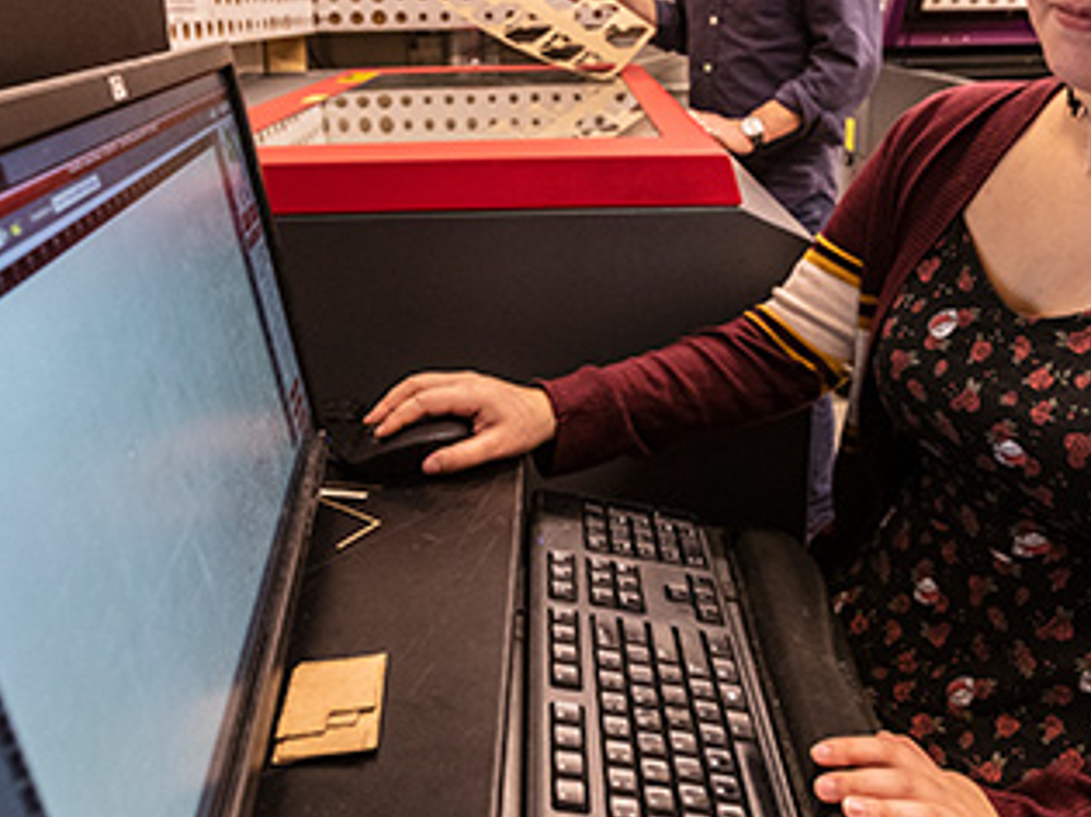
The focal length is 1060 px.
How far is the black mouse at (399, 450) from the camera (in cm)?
90.9
